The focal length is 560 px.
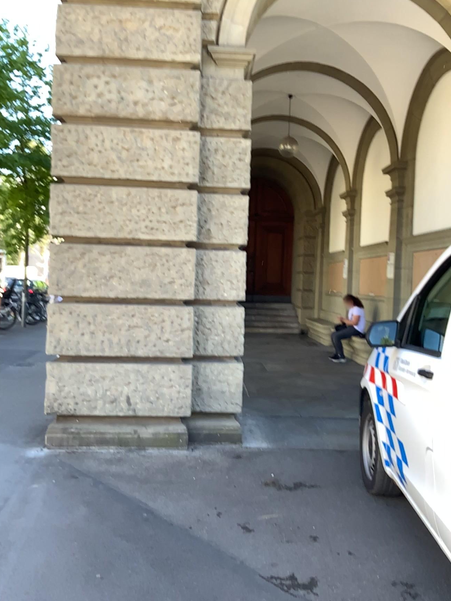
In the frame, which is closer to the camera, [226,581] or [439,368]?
[439,368]

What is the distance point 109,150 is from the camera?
4.75 m

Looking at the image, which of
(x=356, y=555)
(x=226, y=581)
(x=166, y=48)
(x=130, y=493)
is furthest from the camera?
(x=166, y=48)

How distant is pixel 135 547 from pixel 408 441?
1601mm

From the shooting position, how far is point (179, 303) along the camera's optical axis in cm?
490

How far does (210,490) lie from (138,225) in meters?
2.24

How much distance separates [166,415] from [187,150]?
232 centimetres

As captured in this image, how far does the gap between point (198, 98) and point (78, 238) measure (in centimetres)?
161

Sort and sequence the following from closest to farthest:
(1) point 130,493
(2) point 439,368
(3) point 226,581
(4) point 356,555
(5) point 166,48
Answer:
(2) point 439,368
(3) point 226,581
(4) point 356,555
(1) point 130,493
(5) point 166,48

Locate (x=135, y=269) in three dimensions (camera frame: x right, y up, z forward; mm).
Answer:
(-773, 265, 4822)

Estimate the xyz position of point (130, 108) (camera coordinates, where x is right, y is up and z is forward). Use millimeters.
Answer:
(-809, 1635, 4744)

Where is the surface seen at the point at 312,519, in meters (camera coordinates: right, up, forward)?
(0.55, -1.38, 3.56)

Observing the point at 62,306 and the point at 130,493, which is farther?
the point at 62,306

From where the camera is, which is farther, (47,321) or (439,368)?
(47,321)

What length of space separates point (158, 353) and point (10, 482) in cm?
154

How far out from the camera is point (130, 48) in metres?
4.69

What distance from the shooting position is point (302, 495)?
12.9 ft

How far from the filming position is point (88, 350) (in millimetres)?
4809

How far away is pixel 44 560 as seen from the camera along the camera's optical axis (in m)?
2.92

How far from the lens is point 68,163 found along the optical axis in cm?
473

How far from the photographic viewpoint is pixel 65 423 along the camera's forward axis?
16.1ft

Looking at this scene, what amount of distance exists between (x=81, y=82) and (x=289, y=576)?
402cm

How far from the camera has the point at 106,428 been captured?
488 centimetres
